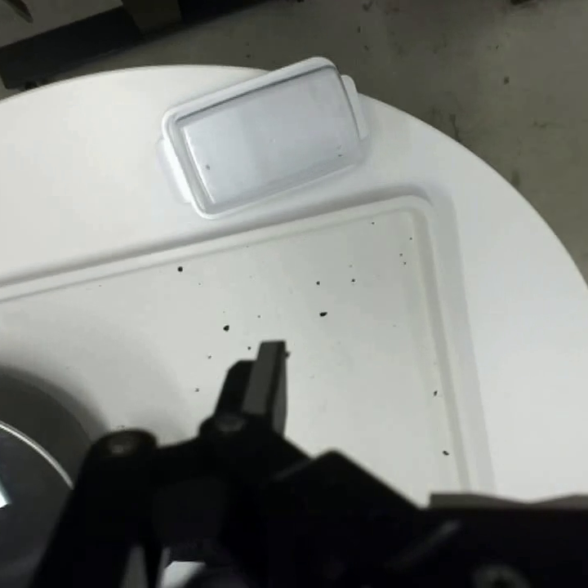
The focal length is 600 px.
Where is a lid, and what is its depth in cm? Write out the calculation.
Position in the image: (270, 133)
Edge pixels: (171, 170), (358, 101)
Size in pixels = sqrt((358 - 171)**2 + (170 - 101)**2) = 199 px
Actual size ~ 16.3 cm
Distance = focal length * actual size / size in pixels = 600 * 16.3 / 199 = 49.1 cm
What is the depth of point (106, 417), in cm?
56.7
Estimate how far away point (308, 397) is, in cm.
59.4
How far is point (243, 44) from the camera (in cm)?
116.7
